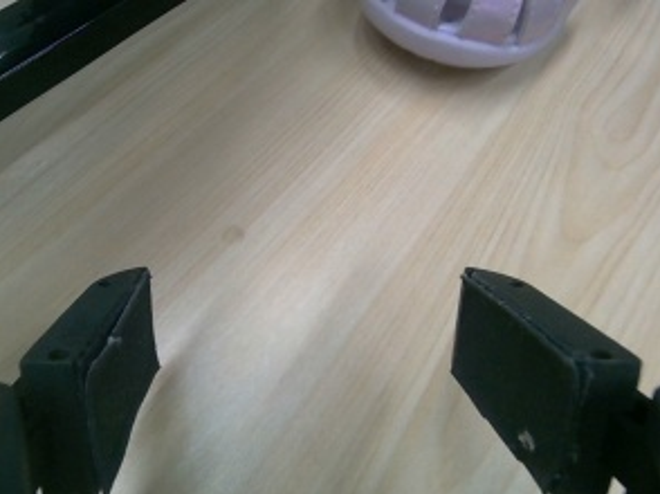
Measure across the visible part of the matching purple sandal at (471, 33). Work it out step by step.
True size ≈ 6.2 cm
Endpoints: (382, 33), (560, 33)
Apparent size = 560 − 382 = 178 px
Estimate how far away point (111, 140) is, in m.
0.155
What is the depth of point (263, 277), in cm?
13.4
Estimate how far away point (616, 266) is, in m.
0.141
